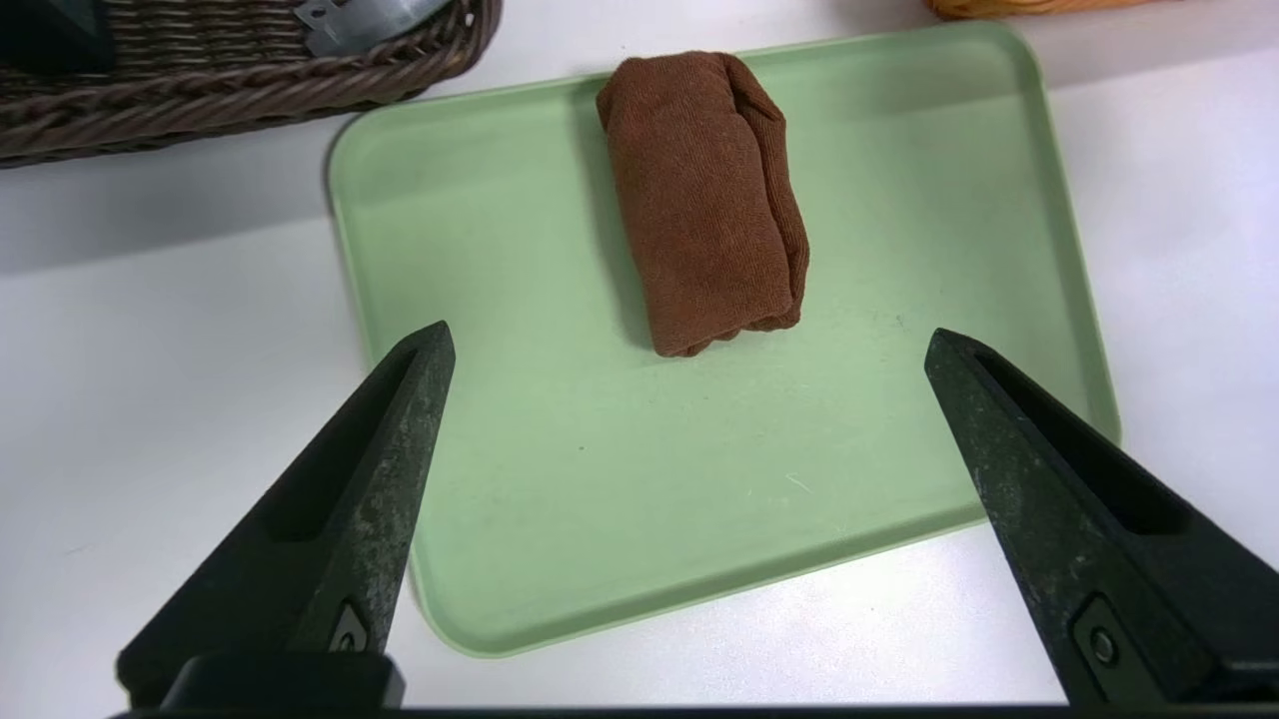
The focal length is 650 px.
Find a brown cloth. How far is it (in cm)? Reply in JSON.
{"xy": [690, 116], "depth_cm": 27.9}
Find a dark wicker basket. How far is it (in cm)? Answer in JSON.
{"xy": [224, 96], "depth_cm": 22.3}
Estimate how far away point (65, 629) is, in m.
0.289
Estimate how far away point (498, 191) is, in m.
0.324
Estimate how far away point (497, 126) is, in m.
0.326
